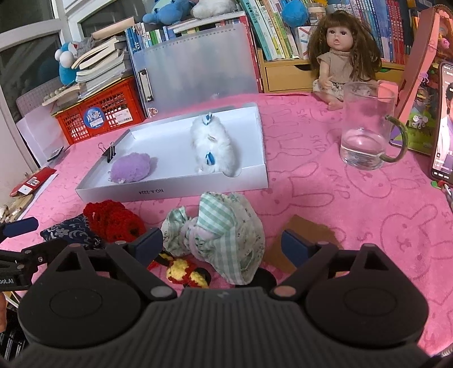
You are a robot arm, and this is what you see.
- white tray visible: Yes.
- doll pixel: column 344, row 48
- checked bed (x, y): Not found.
